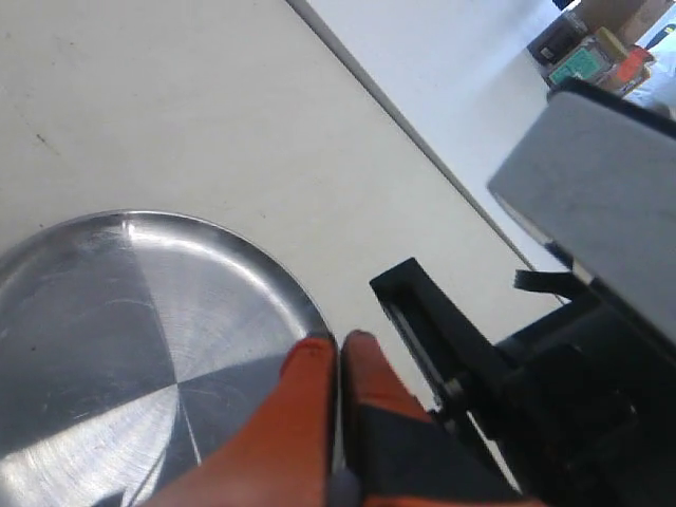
| depth at point (23, 463) | 272mm |
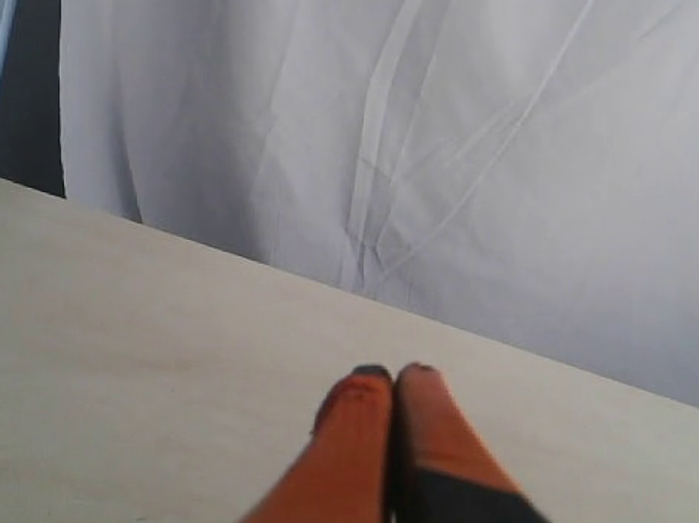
| depth at point (586, 461) | 594mm |
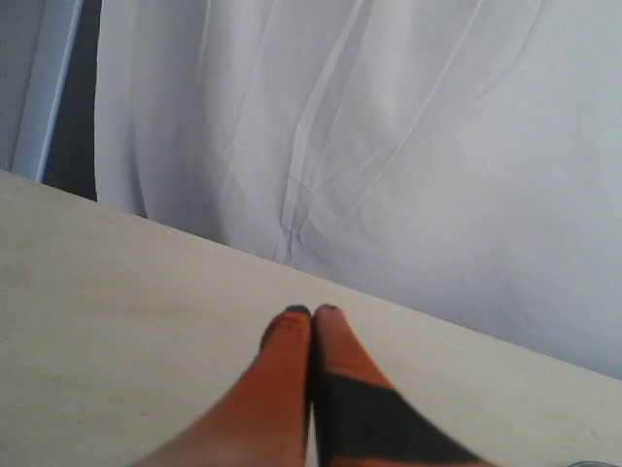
| depth at point (25, 124) | 1044mm |
